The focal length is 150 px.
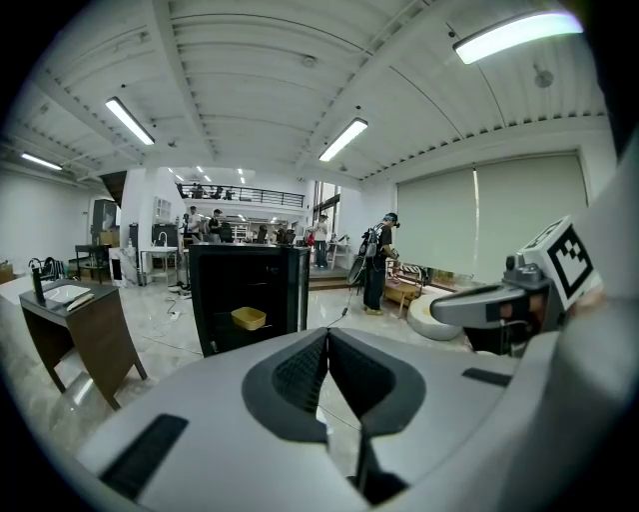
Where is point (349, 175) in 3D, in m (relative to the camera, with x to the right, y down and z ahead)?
(0.781, -2.194, 3.785)

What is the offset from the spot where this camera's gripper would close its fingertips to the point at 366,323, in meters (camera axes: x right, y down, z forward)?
(0.642, 0.915, 1.883)

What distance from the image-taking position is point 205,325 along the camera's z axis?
17.56 inches

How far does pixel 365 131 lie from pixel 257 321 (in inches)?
111.68

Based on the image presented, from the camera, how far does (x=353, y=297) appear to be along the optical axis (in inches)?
117.18

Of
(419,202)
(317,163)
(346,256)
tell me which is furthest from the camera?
(346,256)

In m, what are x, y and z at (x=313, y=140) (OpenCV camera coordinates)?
(-0.144, -1.993, 2.224)

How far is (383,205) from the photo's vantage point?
11.140 ft

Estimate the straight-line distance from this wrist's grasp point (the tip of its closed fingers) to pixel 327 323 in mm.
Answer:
2057

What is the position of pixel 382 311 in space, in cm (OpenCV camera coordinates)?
(104.1, 94.4, 235.6)

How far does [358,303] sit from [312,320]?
108.1cm

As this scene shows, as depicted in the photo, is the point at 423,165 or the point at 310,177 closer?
the point at 423,165

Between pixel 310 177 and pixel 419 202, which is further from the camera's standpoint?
pixel 310 177

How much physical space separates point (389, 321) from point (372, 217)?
2598mm

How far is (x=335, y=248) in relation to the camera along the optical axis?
4114 mm

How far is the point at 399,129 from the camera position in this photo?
5.753 ft

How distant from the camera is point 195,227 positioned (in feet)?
10.549

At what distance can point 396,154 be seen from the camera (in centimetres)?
247.0

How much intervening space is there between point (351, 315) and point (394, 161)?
10.537ft

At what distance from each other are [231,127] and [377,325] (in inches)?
151.05

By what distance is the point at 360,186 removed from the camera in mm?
3998

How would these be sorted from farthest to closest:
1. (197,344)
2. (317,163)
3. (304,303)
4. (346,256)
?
(346,256), (317,163), (197,344), (304,303)

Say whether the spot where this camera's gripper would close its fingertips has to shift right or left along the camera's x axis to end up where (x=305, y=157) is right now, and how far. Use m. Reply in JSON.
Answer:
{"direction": "left", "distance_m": 0.338}

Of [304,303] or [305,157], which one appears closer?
[304,303]

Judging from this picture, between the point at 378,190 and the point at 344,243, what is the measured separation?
172.5 cm

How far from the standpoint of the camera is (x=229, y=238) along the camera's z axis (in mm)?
3399

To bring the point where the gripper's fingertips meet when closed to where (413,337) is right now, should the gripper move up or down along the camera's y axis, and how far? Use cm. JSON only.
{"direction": "down", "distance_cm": 99.3}
